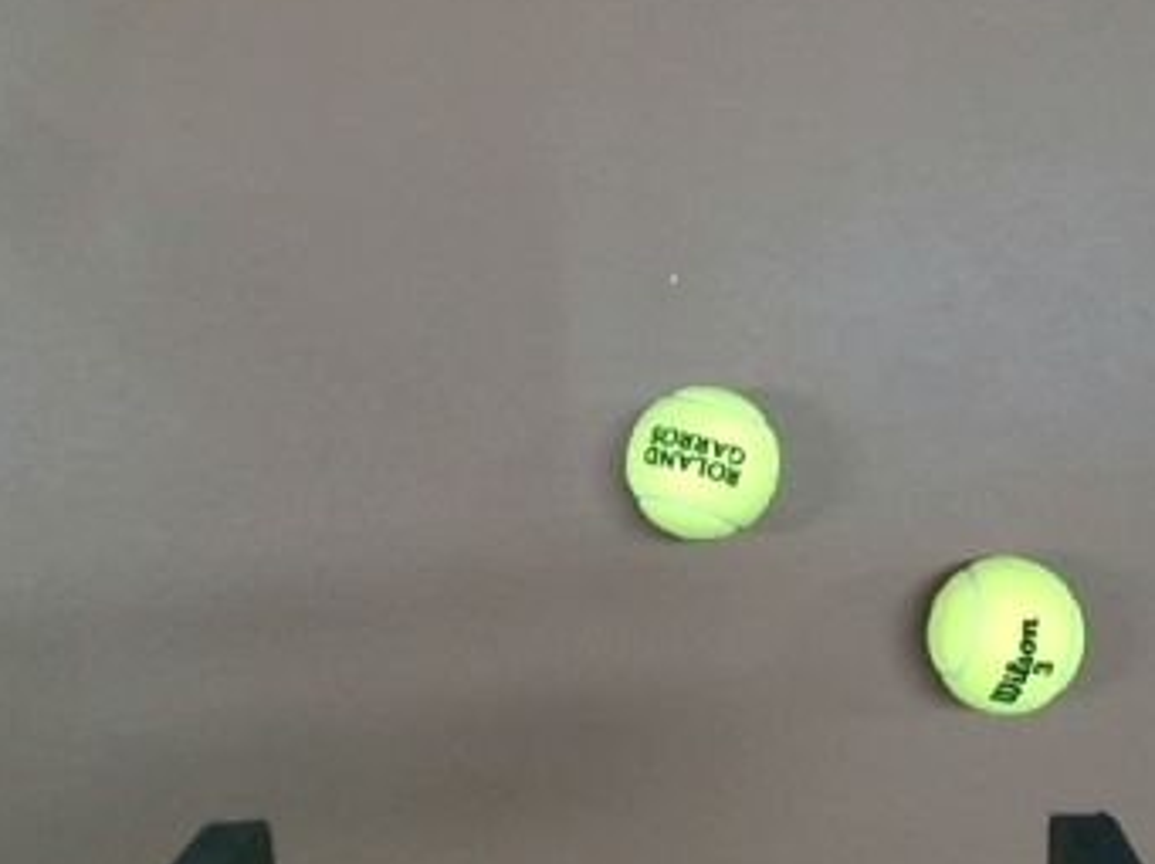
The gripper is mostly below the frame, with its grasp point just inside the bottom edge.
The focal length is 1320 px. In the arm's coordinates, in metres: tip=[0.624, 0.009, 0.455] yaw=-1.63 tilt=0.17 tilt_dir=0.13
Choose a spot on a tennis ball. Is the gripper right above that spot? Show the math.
Tennis ball: pixel (699, 465)
Going straight down, the gripper lands at: (752, 539)
Error right in the picture ~ -0.021 m
Error up in the picture ~ 0.037 m
Picture right, in the arm's axes = (cos(yaw), sin(yaw)) = (cos(-1.63), sin(-1.63)) = (-0.059, -0.998)
Picture up, in the arm's axes = (-sin(yaw), cos(yaw)) = (0.998, -0.059)
Move = error right * picture right + error up * picture up = -0.021 * (-0.059, -0.998) + 0.037 * (0.998, -0.059) = (0.038, 0.019) m
Target = tip + move = (0.624, 0.009) + (0.038, 0.019) = (0.662, 0.028) m
Distance to move = sqrt(0.038**2 + 0.019**2) = 0.042 m
Lined up (within 0.02 m)? 0.042 >= 0.02, so no
